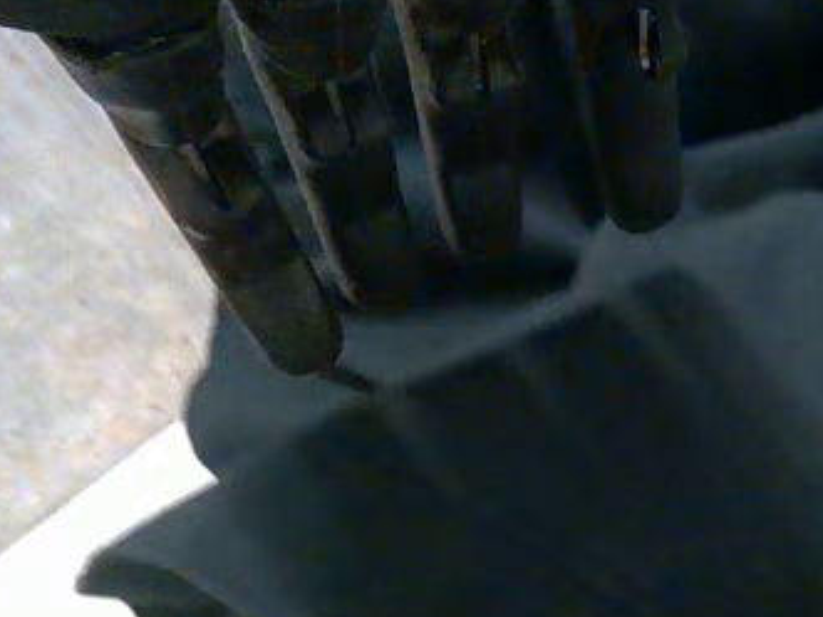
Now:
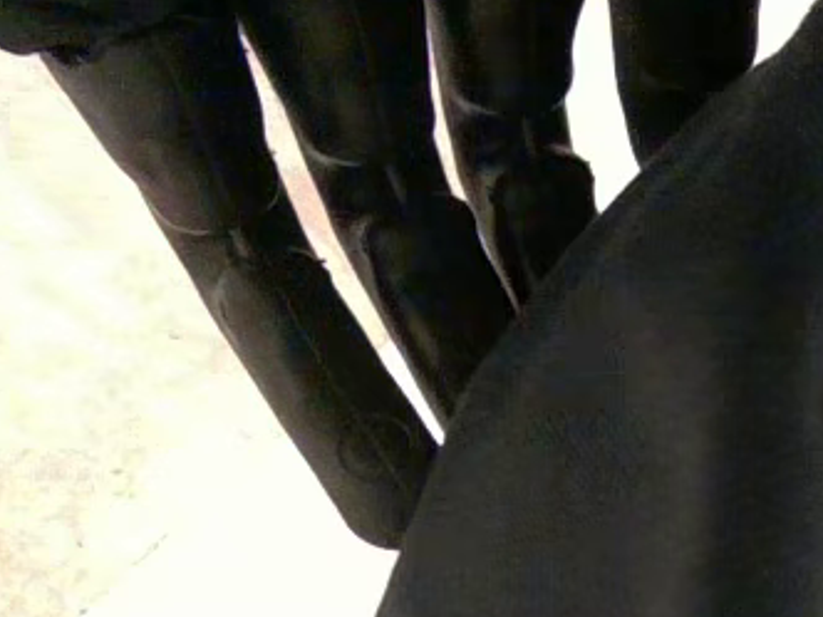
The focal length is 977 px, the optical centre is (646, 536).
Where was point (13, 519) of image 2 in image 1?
out of view
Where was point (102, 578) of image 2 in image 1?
out of view
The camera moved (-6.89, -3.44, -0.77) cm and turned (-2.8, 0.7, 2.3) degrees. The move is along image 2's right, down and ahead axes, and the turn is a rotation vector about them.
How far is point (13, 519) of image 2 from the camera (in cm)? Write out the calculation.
In image 1: out of view, so can't triangulate
Depth by eye ≈ 54.2 cm
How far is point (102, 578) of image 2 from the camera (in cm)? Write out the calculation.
In image 1: out of view, so can't triangulate
Depth by eye ≈ 57.4 cm
